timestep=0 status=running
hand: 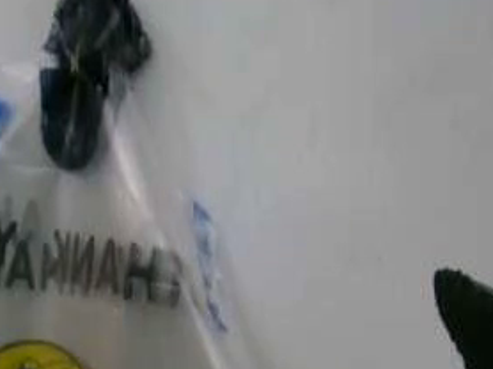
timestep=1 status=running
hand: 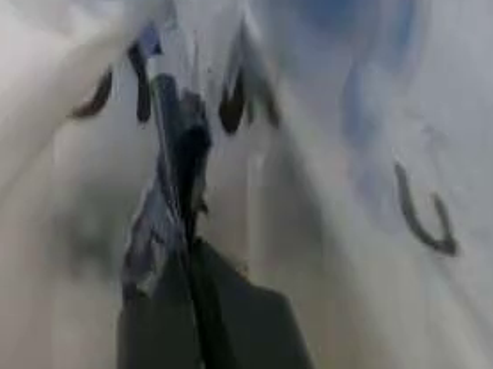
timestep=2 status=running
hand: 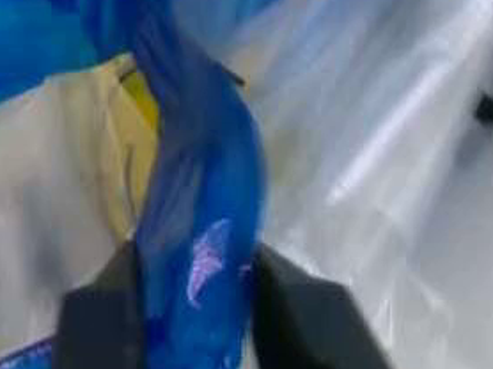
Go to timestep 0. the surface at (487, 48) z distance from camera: 0.48 metres.
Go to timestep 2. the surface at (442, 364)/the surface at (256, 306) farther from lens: The surface at (442, 364).
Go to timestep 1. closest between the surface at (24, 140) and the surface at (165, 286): The surface at (165, 286).
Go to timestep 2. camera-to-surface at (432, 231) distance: 0.21 metres.
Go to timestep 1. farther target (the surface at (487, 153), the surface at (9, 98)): The surface at (9, 98).
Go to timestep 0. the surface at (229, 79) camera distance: 0.48 metres.
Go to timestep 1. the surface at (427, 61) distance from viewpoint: 0.29 metres.
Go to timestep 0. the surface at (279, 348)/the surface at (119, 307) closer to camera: The surface at (119, 307).
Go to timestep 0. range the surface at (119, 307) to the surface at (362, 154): 0.21 metres.
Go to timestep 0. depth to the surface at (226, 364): 0.40 metres.
